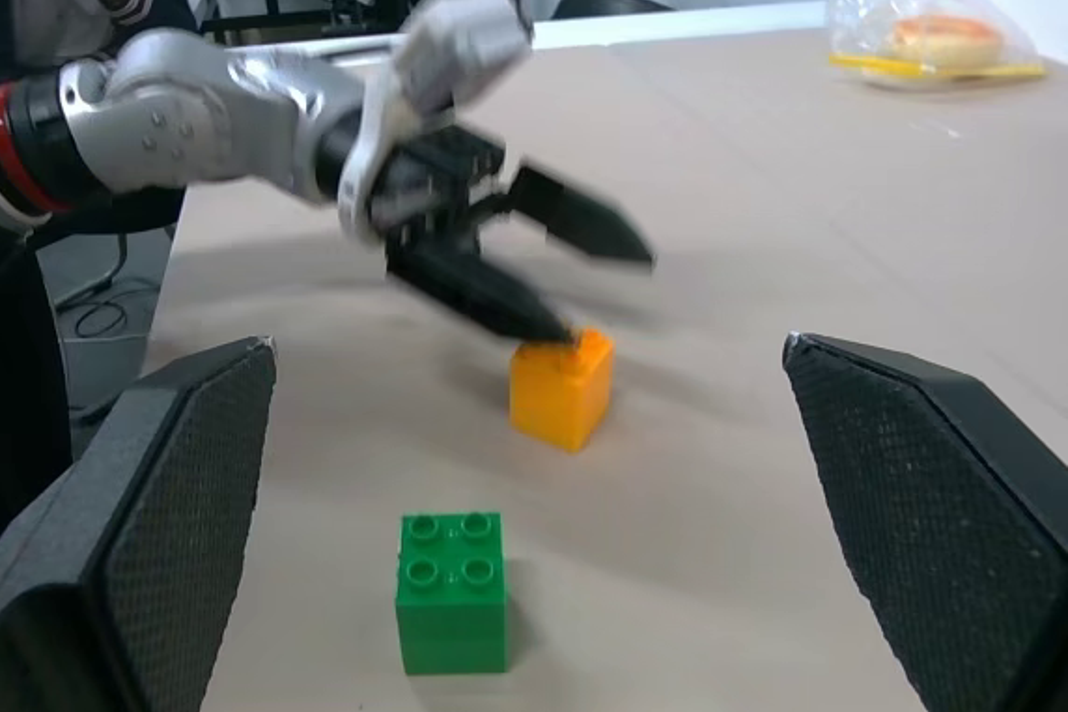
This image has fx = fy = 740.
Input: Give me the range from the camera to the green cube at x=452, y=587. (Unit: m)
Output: 0.20
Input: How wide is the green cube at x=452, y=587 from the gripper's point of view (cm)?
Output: 3
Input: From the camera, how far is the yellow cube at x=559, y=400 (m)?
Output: 0.28
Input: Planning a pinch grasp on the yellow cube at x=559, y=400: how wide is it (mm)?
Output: 40
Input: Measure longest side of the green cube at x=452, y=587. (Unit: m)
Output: 0.05
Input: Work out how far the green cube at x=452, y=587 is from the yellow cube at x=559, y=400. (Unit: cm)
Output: 10
